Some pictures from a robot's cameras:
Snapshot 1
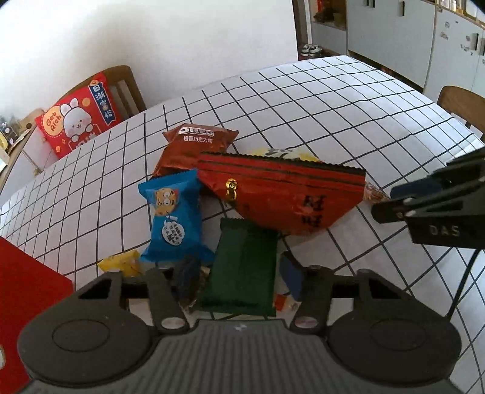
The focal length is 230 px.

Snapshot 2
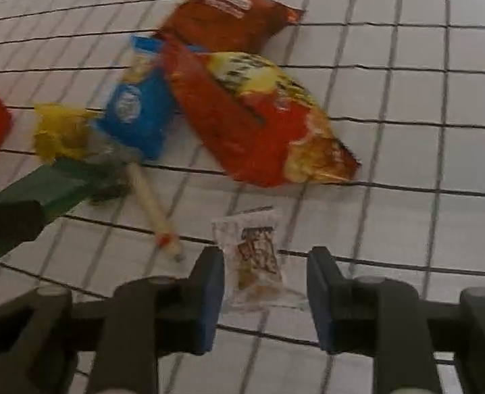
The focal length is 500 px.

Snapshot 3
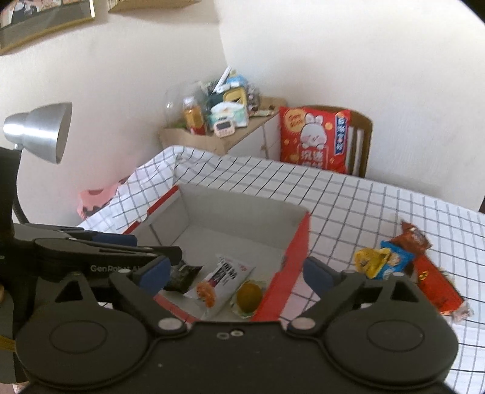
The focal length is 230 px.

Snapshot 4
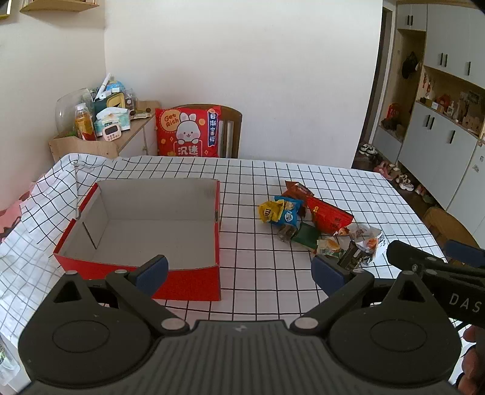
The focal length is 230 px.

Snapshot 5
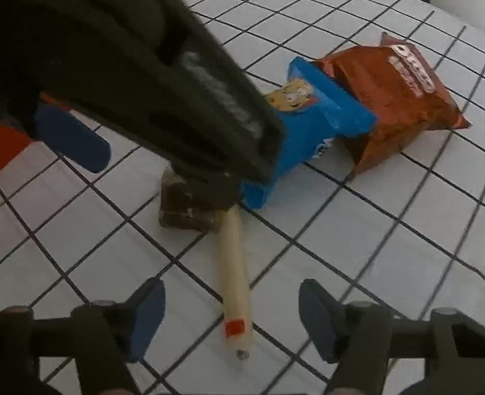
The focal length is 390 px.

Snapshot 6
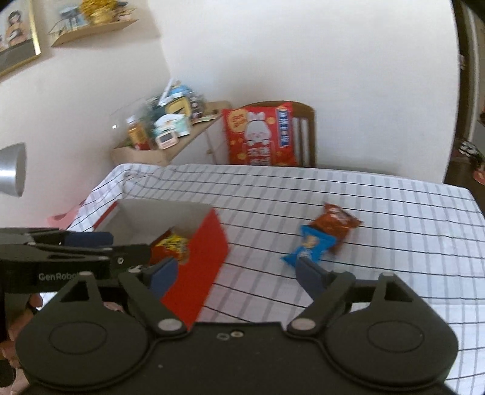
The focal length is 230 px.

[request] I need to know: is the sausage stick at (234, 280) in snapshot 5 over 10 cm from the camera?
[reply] yes
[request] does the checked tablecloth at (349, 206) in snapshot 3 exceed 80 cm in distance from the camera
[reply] no
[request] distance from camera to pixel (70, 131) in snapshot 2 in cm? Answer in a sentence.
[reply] The depth of pixel (70, 131) in snapshot 2 is 33.1 cm.
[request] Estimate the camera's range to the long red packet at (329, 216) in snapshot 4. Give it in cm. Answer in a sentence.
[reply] The camera sees the long red packet at (329, 216) in snapshot 4 at a depth of 44.9 cm.
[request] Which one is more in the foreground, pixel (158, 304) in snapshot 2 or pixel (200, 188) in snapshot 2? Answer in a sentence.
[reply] Of the two, pixel (158, 304) in snapshot 2 and pixel (200, 188) in snapshot 2, the one nearest the camera is pixel (158, 304) in snapshot 2.
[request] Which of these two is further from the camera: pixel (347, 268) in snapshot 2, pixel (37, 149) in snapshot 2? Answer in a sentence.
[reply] Comparing pixel (37, 149) in snapshot 2 and pixel (347, 268) in snapshot 2, the more distant object is pixel (37, 149) in snapshot 2.
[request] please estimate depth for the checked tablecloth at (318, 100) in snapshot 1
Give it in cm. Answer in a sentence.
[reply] The camera is separated from the checked tablecloth at (318, 100) in snapshot 1 by 29.9 cm.
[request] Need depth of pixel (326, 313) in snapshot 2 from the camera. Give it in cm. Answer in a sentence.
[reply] Measured from the camera, pixel (326, 313) in snapshot 2 is 10.2 cm away.
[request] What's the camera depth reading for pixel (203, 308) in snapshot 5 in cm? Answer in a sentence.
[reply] Pixel (203, 308) in snapshot 5 lies at roughly 17.8 cm from the camera.
